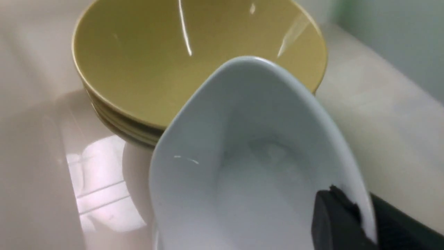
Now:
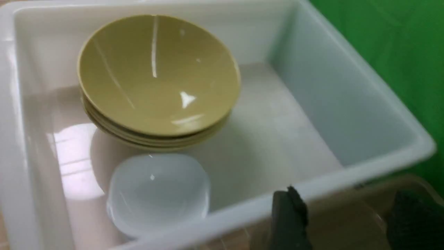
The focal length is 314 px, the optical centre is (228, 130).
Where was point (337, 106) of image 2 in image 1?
out of view
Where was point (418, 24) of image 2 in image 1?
out of view
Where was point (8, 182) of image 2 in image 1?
out of view
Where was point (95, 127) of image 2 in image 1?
[122, 140]
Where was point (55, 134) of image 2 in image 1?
[69, 156]
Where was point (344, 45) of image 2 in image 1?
out of view
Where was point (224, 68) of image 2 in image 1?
[291, 21]
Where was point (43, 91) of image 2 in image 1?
[47, 100]
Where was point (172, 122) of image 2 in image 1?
hidden
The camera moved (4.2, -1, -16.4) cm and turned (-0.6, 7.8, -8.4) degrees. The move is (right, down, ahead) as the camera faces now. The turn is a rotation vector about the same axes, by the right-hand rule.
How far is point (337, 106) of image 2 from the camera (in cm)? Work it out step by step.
Match in image 1: out of view, so can't triangulate
Depth by eye ≈ 55.9 cm
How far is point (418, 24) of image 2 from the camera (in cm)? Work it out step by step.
Match in image 1: out of view, so can't triangulate
Depth by eye ≈ 44.7 cm
